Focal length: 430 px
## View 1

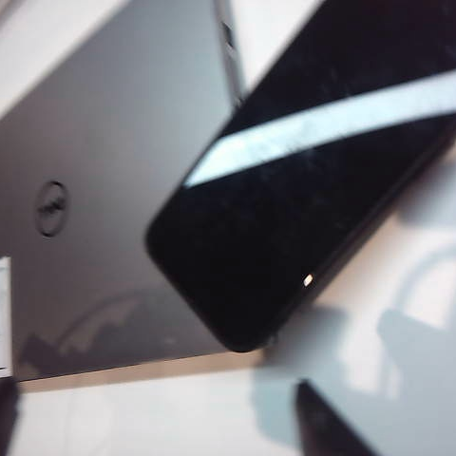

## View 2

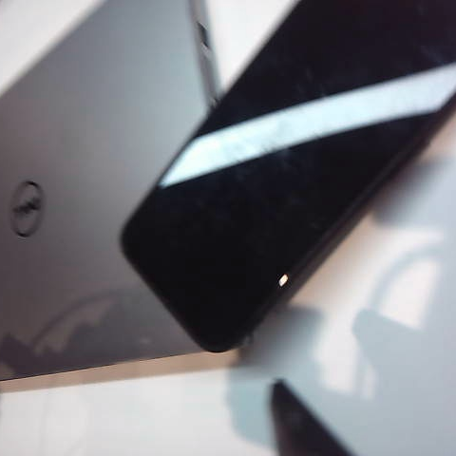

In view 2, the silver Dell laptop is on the left.
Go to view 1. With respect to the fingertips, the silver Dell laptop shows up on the left side of the frame.
